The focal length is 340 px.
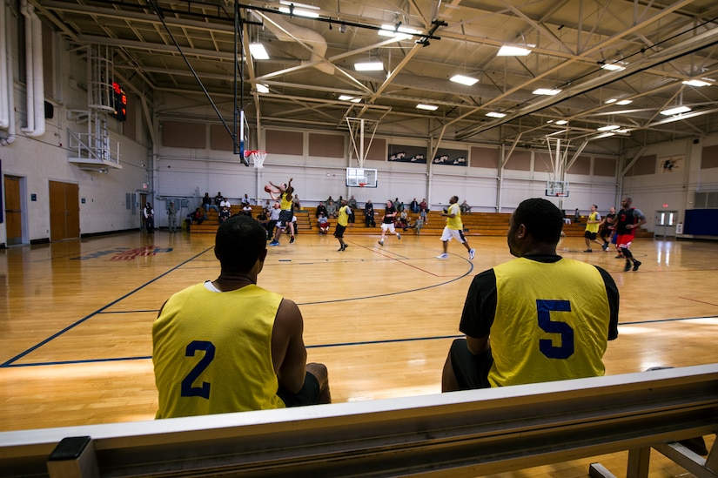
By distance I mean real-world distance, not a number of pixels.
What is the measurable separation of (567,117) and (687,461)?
21.3 m

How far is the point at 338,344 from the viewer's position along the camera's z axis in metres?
3.46

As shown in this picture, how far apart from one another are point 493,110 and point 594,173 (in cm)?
1358

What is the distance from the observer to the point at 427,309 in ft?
15.4

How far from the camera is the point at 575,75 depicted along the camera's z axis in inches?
631

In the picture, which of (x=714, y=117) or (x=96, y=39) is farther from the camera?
(x=714, y=117)

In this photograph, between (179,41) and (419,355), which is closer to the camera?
(419,355)

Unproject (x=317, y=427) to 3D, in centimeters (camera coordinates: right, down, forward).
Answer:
(-10, 46, 83)

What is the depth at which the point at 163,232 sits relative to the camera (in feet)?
59.6

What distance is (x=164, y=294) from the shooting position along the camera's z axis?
5.22 m

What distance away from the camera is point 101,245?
11.4m

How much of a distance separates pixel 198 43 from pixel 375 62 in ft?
25.2

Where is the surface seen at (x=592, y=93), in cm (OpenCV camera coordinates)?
(1212, -755, 1783)

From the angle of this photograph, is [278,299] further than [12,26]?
No

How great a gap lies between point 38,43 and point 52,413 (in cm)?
1338

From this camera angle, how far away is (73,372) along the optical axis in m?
2.81

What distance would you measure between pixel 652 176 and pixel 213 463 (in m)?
33.2

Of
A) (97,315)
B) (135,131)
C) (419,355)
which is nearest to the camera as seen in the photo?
(419,355)

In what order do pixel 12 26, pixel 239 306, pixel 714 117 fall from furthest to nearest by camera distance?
1. pixel 714 117
2. pixel 12 26
3. pixel 239 306

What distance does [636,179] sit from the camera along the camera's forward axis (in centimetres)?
2625

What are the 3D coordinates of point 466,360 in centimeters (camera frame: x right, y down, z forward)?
(56, 64, 181)

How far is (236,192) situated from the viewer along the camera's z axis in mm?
21484

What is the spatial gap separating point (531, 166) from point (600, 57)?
12594 mm
